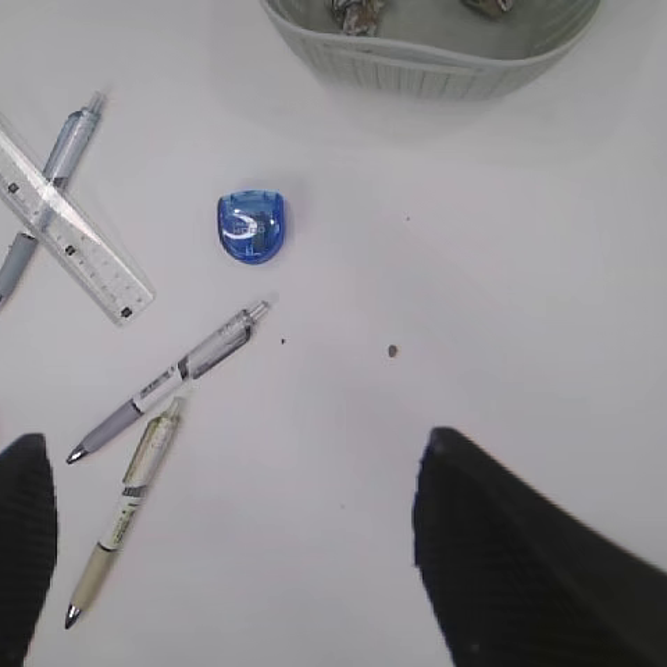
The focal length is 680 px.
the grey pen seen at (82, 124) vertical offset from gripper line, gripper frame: up: 0.004 m
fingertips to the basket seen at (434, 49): 0.219 m
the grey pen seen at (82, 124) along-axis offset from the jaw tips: 0.317 m
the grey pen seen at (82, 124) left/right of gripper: left
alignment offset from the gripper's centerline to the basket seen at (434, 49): right: 0.086 m, up: 0.053 m
